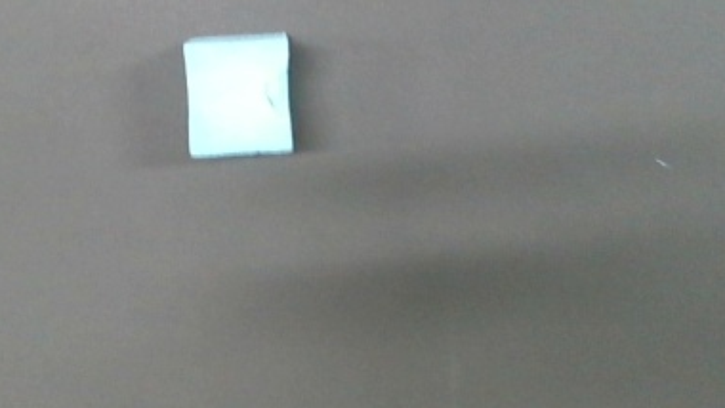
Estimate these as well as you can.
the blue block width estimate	56 mm
